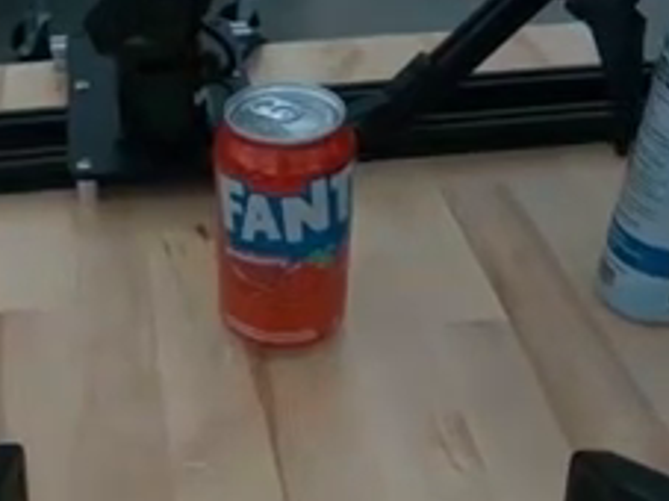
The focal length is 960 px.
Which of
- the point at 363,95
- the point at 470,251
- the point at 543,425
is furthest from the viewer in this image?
the point at 363,95

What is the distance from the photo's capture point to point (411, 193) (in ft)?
2.010

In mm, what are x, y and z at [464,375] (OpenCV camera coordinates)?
(63, 63, 480)

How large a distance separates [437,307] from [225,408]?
0.444ft

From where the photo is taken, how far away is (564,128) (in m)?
0.668

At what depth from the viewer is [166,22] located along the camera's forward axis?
1.790 ft

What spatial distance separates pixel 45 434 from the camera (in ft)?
1.418

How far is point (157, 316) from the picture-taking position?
0.504m

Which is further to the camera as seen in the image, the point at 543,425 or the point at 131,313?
the point at 131,313

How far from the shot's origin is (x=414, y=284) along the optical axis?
53.9 centimetres

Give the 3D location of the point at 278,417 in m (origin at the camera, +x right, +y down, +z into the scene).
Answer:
(-0.027, 0.080, 0.450)

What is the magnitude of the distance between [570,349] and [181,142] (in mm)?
265

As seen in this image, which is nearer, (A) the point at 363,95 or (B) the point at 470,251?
(B) the point at 470,251

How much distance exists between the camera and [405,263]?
554mm

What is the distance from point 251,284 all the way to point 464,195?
0.661ft

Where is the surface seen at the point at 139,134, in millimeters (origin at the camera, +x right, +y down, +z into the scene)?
(-123, -72, 600)

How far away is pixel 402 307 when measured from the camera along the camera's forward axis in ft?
1.711

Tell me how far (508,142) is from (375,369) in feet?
0.791

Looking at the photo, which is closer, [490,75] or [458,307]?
[458,307]

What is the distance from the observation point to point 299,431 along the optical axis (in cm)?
44.4

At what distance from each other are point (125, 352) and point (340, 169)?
148 mm

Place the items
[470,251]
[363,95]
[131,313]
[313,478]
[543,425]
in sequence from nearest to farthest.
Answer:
[313,478] → [543,425] → [131,313] → [470,251] → [363,95]

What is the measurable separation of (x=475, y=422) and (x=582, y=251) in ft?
0.524
